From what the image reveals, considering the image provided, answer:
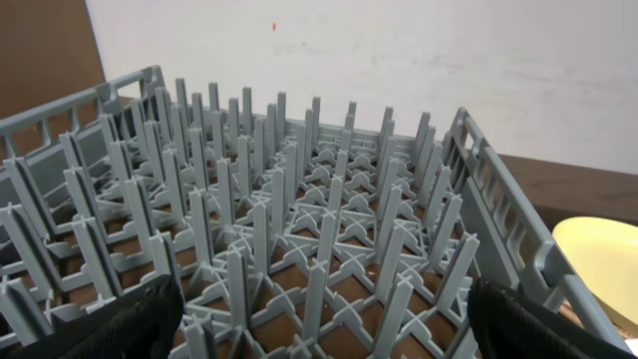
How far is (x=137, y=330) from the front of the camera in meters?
0.07

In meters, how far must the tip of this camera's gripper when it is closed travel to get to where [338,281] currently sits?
0.21

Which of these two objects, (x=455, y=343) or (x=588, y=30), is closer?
(x=455, y=343)

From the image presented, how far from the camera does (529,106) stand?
53.9cm

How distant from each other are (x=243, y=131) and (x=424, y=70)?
0.32m

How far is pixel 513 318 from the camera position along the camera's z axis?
7.4 cm

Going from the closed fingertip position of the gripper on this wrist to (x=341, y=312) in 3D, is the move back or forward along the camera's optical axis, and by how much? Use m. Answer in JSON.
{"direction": "forward", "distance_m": 0.157}

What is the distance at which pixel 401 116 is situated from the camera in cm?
58.4

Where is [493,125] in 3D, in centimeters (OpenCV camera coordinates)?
(30.2, -9.7, 56.5)

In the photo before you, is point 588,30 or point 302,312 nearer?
point 302,312

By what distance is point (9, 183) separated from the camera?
0.30m

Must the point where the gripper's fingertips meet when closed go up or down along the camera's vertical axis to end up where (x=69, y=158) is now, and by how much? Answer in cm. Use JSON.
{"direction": "up", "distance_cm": 5.6}

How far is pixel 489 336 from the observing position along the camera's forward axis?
0.09m

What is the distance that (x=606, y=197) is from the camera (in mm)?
492

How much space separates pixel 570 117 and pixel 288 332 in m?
0.57

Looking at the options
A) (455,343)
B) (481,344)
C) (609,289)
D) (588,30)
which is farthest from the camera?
(588,30)

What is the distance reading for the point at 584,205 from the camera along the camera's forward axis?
1.533 ft

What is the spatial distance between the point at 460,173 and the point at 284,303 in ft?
0.92

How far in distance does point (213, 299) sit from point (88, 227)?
0.11 meters

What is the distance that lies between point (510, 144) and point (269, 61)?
455mm

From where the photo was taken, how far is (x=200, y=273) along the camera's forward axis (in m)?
0.28

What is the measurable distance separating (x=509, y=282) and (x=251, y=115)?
402 mm

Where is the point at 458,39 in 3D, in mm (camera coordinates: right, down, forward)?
(216, -223, 509)

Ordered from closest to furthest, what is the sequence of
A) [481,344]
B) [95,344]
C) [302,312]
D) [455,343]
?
[95,344]
[481,344]
[455,343]
[302,312]

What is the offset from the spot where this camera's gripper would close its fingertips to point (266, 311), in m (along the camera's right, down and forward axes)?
(-0.042, 0.070, 0.159)

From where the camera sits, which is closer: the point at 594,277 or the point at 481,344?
the point at 481,344

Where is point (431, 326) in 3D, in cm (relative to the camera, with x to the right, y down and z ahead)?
(9.0, 12.1, 26.5)
